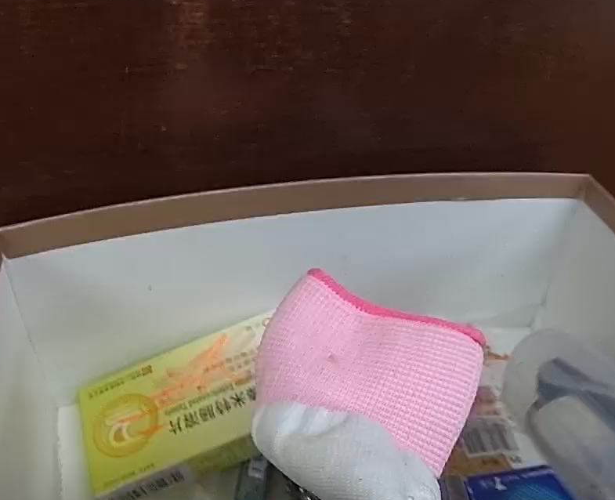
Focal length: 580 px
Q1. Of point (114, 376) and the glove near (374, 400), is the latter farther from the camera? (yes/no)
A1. no

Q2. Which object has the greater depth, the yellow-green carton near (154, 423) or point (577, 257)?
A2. point (577, 257)

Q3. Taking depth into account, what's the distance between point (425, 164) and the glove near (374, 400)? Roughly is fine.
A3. 16 centimetres

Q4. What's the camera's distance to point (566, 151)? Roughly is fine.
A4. 31 centimetres

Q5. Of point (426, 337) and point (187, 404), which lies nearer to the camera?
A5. point (426, 337)

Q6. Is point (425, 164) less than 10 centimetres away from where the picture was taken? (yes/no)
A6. no

